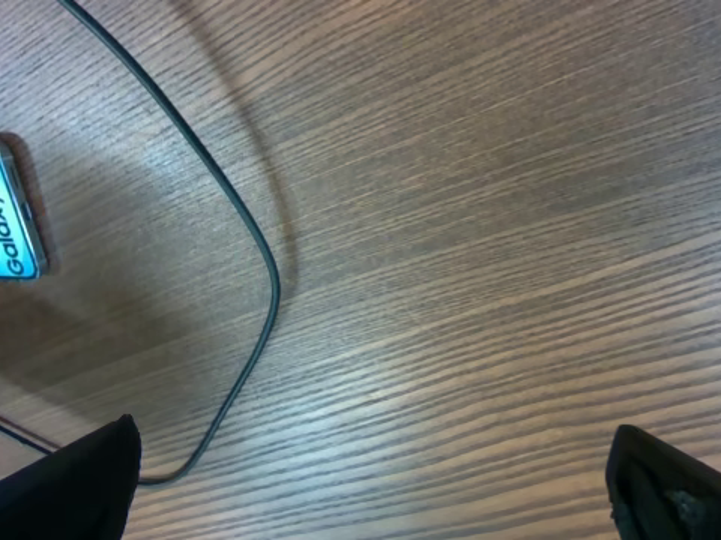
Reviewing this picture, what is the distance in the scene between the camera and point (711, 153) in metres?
0.17

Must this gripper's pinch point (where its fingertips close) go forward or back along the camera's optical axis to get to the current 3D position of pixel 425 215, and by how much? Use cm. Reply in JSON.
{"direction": "forward", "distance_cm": 10.3}

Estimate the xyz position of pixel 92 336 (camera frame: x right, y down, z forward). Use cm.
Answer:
(-14.0, 3.5, 25.8)

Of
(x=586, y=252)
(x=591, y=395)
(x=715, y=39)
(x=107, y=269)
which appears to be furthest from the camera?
(x=107, y=269)

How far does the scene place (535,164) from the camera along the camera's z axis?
0.18 m

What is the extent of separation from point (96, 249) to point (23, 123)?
0.206 ft

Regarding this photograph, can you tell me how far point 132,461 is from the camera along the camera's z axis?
3.71 inches

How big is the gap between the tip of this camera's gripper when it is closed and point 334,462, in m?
0.18

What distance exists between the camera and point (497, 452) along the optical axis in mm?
236

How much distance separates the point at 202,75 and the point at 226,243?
0.07 meters

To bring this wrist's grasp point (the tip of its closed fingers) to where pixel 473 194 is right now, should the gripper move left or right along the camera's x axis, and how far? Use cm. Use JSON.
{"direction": "right", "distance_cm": 4.2}

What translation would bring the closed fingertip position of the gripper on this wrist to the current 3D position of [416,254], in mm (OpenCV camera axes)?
(21, -41, 110)

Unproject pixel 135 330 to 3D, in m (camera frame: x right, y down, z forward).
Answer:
(-0.114, 0.031, 0.251)

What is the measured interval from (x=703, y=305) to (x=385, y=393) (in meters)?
0.14

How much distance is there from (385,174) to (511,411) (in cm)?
12.5

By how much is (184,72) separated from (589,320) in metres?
0.19

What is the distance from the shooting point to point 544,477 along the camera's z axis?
0.24 metres

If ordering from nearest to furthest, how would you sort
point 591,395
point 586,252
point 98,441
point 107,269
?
point 98,441 → point 586,252 → point 591,395 → point 107,269

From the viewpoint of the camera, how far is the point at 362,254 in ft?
0.69

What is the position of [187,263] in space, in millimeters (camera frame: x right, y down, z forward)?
(-81, -3, 229)

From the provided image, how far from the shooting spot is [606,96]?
0.17 metres

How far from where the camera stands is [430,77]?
178mm

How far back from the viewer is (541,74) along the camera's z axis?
0.559 feet

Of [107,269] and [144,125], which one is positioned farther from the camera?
[107,269]

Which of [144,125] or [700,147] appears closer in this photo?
[700,147]

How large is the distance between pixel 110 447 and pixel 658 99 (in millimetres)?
191

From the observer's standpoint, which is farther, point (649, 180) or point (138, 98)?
point (138, 98)
